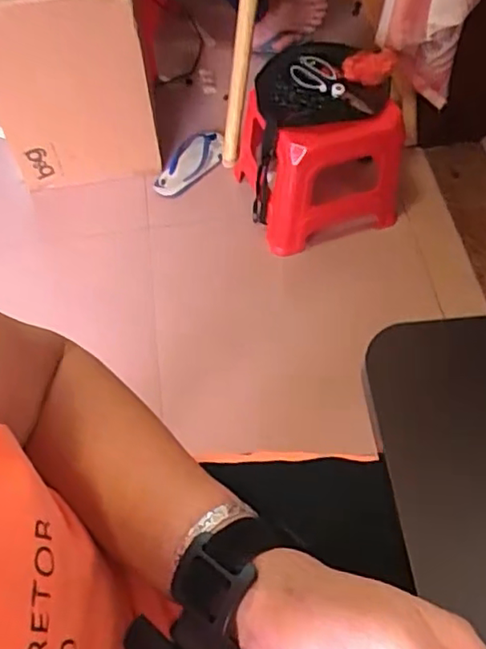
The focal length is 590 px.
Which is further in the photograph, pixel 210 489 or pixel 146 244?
pixel 146 244

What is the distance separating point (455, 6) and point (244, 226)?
0.605 meters

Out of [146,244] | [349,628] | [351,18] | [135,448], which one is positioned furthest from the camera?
[351,18]

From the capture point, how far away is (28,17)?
1.164 m

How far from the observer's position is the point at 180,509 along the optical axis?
28.2 cm

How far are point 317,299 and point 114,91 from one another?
64.4cm

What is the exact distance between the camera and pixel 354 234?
1.336 metres

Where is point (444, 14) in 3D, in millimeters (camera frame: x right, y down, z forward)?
(374, -577, 1129)

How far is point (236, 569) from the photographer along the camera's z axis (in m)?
0.248

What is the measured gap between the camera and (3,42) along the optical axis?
47.40 inches

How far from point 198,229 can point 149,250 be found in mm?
145

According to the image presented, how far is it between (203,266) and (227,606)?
122.4cm

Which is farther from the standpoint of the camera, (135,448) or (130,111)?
(130,111)

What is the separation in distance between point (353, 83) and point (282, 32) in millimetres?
553

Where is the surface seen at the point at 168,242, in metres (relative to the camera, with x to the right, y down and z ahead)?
(-0.189, -0.205, 1.473)

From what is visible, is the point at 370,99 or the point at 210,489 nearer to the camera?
the point at 210,489

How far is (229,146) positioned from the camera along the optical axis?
1505 mm

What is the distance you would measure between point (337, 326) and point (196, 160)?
603mm

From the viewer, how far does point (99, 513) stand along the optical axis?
0.305 m

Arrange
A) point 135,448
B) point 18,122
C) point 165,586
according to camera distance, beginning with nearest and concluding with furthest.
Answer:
point 165,586, point 135,448, point 18,122

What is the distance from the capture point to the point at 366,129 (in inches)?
45.31

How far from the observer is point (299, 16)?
1.574 metres

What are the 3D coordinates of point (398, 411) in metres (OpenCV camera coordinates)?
(0.128, 0.073, 0.494)
